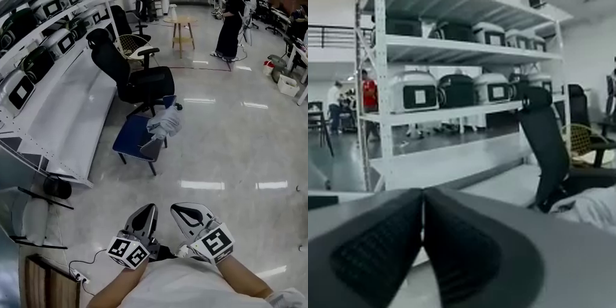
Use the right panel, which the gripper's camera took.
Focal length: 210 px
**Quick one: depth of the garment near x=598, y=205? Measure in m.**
0.509 m

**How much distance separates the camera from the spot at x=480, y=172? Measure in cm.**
136.1 cm

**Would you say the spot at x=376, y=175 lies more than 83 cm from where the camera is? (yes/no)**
yes

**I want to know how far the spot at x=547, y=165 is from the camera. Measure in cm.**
129.9 cm

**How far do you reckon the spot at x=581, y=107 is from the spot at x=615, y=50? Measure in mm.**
2997 mm

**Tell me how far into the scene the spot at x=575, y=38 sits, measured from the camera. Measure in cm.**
447.6 cm

